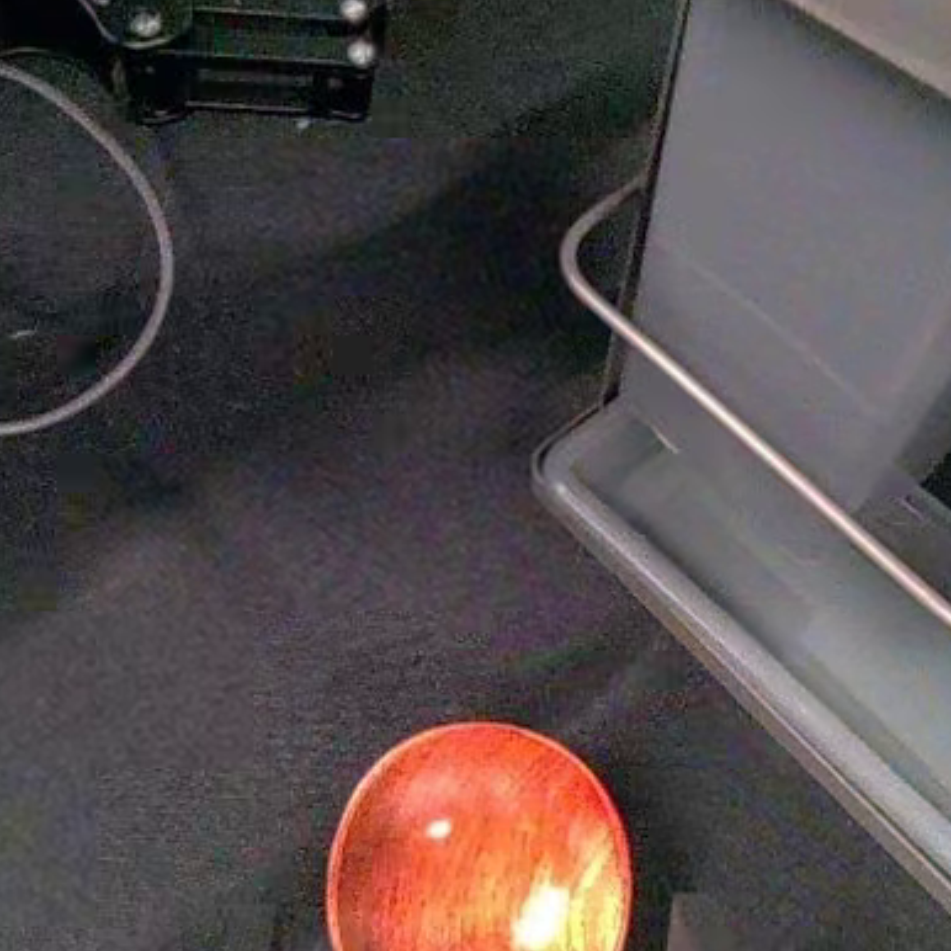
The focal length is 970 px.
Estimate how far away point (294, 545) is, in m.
0.26
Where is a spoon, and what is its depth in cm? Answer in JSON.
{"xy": [479, 856], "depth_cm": 20.7}
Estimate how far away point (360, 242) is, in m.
0.30
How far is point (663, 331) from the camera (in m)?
0.19
